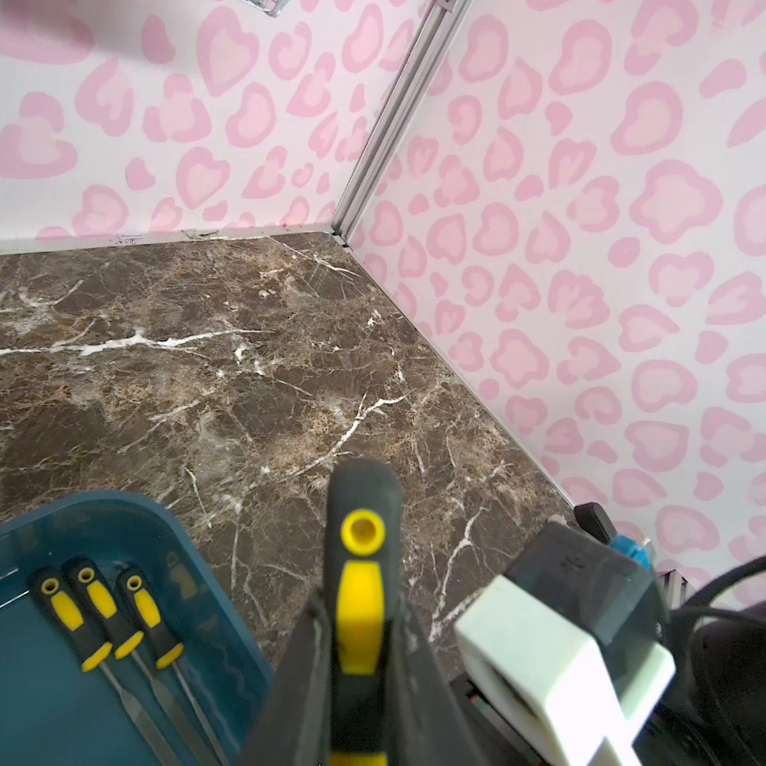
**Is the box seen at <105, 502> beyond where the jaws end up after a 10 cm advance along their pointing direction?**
Yep

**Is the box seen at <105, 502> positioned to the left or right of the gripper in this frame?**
left

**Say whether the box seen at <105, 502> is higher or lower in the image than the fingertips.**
Higher

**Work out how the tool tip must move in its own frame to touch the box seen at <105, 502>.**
15.0 cm left, 8.6 cm down, 13.4 cm forward

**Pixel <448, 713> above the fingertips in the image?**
Nope

